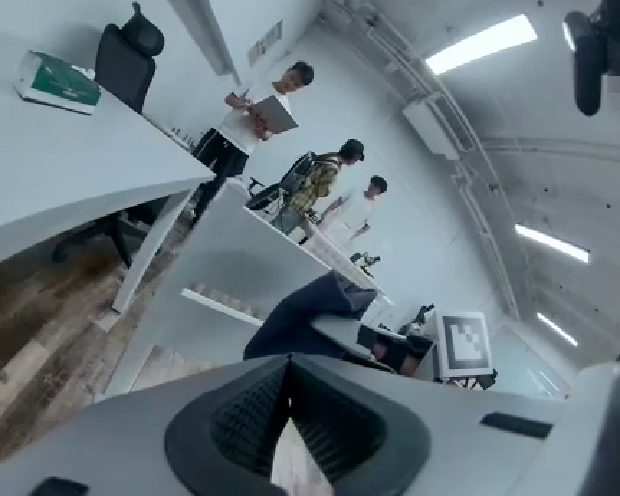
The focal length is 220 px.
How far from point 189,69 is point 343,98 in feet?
6.969

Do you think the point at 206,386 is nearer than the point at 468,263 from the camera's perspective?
Yes

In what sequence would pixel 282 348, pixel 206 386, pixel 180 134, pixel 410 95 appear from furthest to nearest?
1. pixel 410 95
2. pixel 180 134
3. pixel 282 348
4. pixel 206 386

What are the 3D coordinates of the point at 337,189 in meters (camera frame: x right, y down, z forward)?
(0.412, -0.877, 3.176)

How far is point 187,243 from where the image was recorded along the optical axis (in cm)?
19.7

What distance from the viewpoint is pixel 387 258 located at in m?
3.673

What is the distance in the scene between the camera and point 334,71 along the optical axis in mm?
2611

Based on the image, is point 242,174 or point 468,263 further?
point 468,263

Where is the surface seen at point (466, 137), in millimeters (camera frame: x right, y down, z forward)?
(2119, -1476, 2437)

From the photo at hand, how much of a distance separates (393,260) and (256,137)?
3.051 metres

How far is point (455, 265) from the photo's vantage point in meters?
3.997

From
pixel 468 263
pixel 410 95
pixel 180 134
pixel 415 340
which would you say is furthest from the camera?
pixel 468 263

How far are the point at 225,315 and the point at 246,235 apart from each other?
4.53 inches

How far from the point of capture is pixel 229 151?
1.518 meters

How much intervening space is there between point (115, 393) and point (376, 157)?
3550mm

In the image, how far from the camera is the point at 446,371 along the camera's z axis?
157mm

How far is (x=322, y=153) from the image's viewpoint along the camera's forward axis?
298.0 cm

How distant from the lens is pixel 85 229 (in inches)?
27.91

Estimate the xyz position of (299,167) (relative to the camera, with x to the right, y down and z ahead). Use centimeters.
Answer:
(-9.0, -78.9, 205.0)

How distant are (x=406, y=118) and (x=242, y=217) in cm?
372.2

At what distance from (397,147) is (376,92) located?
0.876 meters

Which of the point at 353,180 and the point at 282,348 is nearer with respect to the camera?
the point at 282,348

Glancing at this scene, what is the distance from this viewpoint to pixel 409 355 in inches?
7.24
